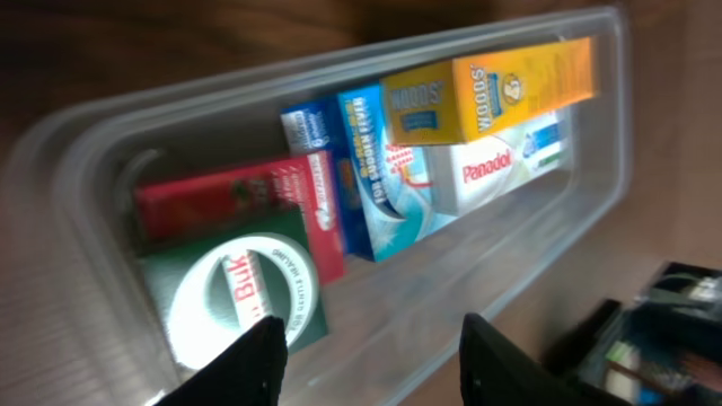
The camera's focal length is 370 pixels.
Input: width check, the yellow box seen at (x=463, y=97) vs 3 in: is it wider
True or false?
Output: False
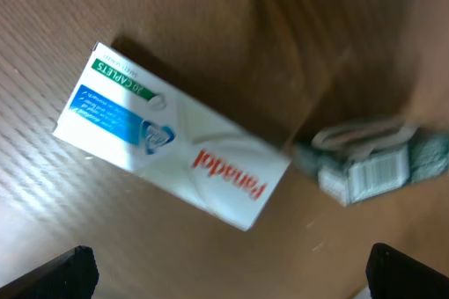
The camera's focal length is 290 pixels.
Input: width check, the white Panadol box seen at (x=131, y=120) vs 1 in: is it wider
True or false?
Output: True
